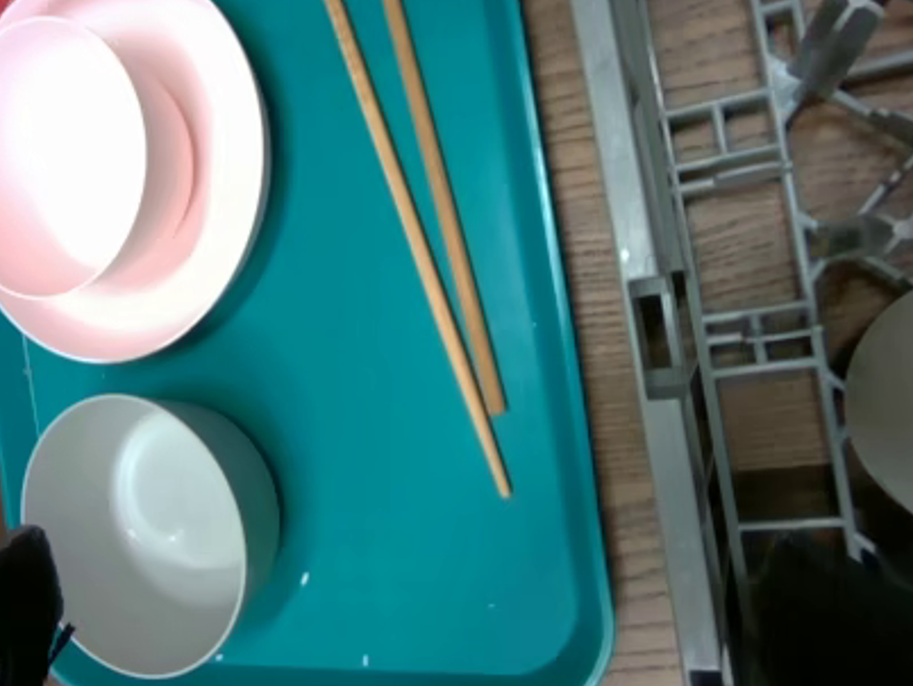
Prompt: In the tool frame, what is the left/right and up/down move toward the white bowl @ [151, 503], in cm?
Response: left: 12.4; down: 16.7

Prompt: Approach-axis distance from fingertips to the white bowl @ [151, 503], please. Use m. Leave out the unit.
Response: 0.211

